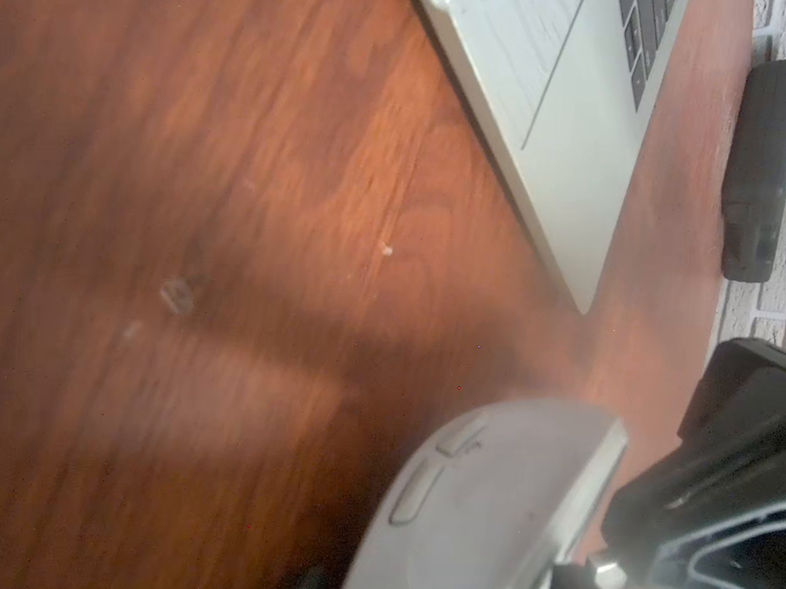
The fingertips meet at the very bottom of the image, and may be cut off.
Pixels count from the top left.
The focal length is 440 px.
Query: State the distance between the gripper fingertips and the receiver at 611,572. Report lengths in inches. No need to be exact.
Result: 2 inches.
